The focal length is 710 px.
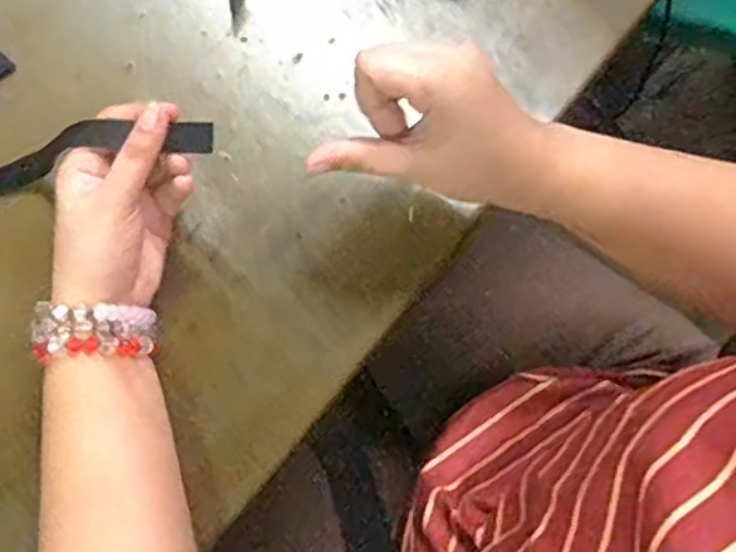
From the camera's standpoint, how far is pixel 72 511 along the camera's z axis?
1.055 ft

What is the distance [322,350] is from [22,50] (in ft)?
0.916

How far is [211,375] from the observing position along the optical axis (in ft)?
1.351

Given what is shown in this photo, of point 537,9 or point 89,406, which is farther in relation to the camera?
point 537,9

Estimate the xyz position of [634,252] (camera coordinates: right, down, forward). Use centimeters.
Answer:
(12.6, -1.5, 36.8)

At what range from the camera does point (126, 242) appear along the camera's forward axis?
13.96 inches

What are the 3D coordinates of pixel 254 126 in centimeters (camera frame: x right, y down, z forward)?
(-7.4, -9.6, 43.8)

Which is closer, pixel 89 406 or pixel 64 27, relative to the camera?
pixel 89 406

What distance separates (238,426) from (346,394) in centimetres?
14.7

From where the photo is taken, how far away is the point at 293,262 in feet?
1.392

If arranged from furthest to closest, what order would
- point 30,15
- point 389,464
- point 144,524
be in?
point 389,464, point 30,15, point 144,524

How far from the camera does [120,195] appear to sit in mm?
347

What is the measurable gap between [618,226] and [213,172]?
0.746ft

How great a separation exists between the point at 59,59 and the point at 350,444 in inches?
13.36

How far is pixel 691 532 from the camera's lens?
25.3cm

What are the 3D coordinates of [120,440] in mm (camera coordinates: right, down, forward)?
(-119, 76, 339)

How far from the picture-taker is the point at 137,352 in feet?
1.193

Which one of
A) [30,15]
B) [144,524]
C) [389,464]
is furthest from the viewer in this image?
[389,464]

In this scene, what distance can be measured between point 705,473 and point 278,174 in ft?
0.875

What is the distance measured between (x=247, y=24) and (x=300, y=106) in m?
0.070

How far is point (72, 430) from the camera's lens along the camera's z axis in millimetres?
333

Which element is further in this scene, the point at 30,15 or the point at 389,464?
the point at 389,464

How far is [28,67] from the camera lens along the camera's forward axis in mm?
435
